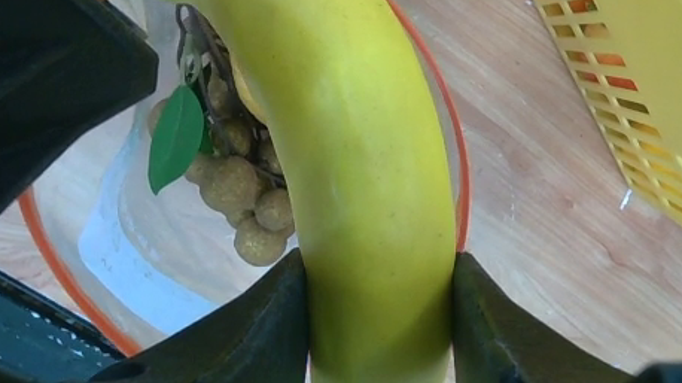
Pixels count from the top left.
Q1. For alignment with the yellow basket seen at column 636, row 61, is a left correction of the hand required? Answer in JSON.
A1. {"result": false}

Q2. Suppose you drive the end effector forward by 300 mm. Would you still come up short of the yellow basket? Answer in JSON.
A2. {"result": false}

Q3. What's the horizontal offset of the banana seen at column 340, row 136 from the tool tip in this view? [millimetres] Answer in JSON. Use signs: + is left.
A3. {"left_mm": 7}

